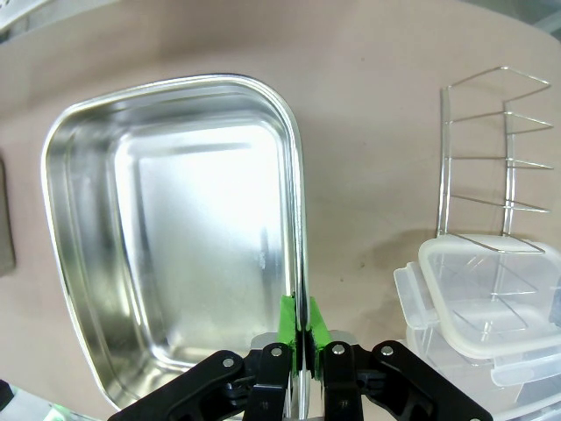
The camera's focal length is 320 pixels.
Operator: camera to point x=277, y=21 distance pls
(Unit: metres) Leave out the unit.
Robot: 0.281
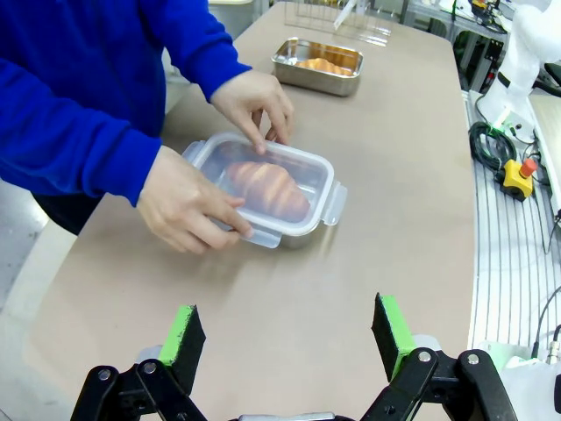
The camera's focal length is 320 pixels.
Operator: camera to the lidded container at x=298, y=231 distance pls
(Unit: metres) Leave out the unit.
Robot: 0.384
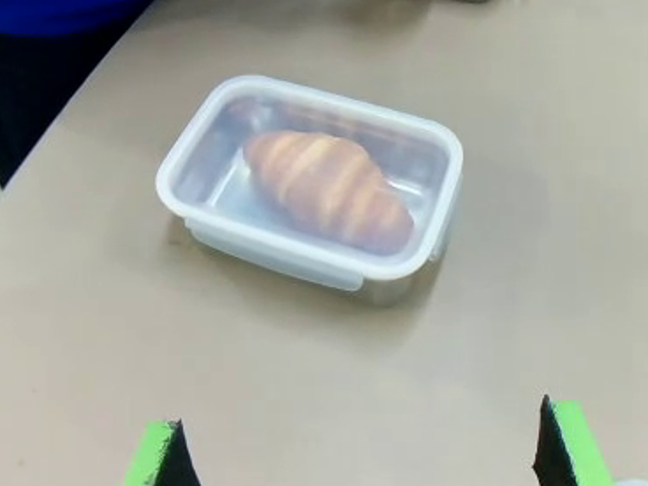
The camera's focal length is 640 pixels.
Operator: camera to the croissant at x=330, y=185 distance pls
(Unit: metres) Leave out the unit.
Robot: 0.436
